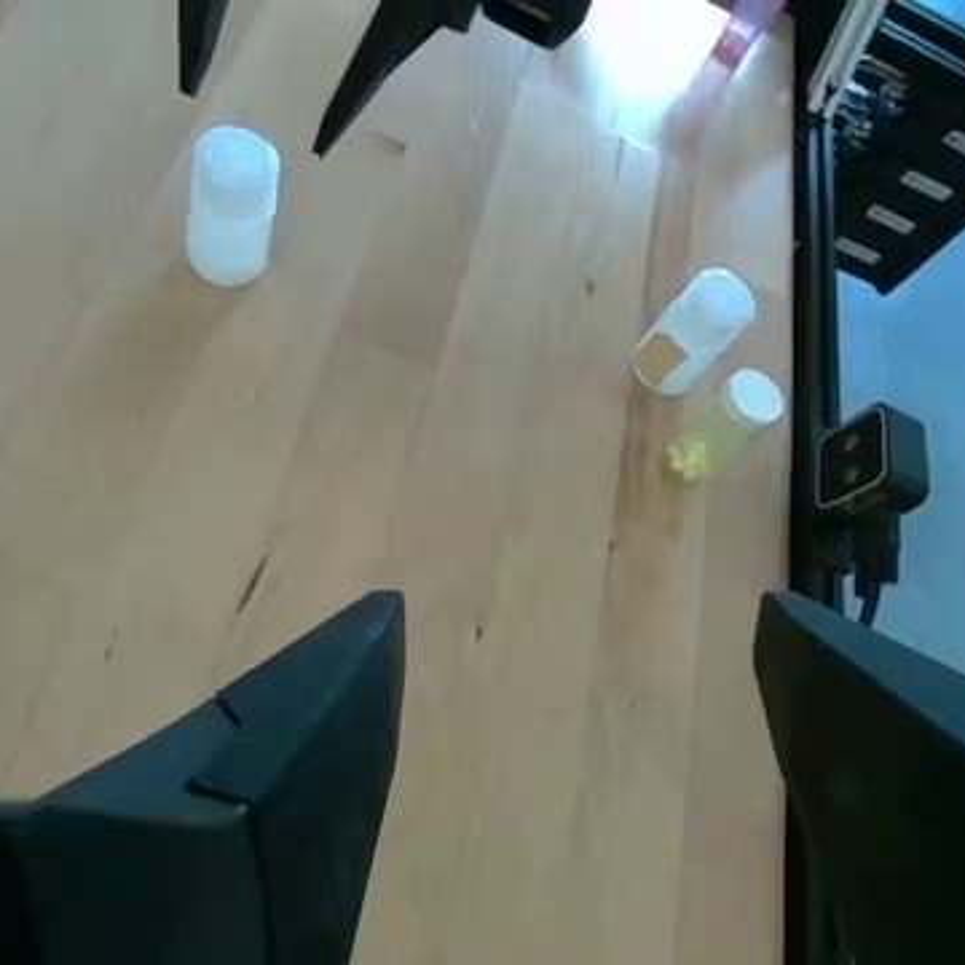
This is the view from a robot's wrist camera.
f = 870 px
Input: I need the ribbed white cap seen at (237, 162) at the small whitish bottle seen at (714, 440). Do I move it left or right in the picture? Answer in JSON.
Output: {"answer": "right"}
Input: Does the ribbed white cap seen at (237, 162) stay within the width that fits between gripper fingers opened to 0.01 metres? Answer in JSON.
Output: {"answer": false}
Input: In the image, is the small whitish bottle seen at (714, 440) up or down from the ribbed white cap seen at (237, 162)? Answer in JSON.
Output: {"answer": "down"}
